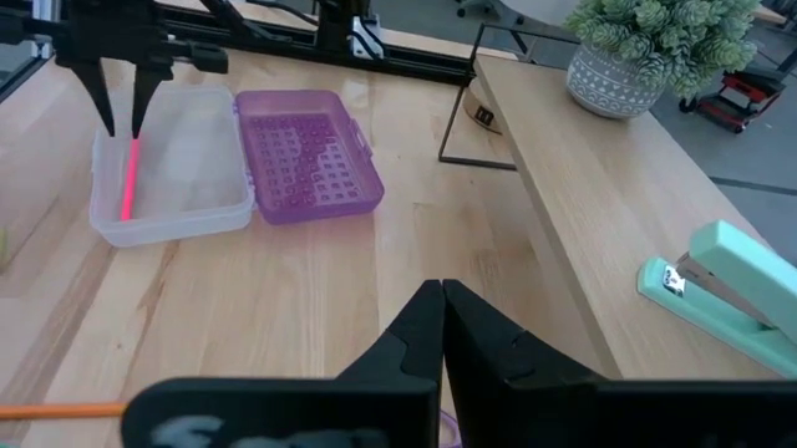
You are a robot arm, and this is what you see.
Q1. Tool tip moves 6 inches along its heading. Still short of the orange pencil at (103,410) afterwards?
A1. No.

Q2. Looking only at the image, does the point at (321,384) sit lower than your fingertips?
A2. Yes.

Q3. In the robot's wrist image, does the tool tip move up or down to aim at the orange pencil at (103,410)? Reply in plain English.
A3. Down, toward the orange pencil at (103,410).

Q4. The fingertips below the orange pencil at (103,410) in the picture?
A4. No.

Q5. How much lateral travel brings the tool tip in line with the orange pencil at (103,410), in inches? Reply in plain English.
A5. Close to 8.3 inches to the left.

